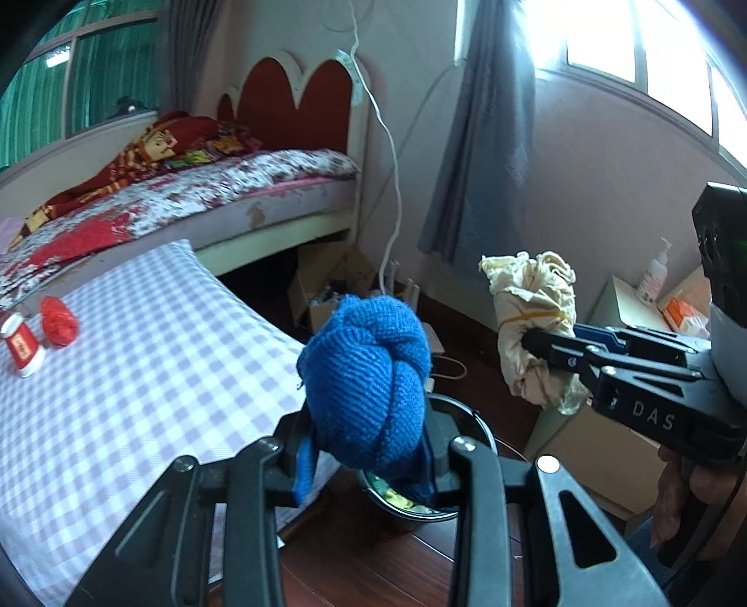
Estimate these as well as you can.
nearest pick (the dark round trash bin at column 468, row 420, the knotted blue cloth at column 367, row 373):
The knotted blue cloth
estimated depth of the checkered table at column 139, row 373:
240 mm
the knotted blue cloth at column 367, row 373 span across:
38 mm
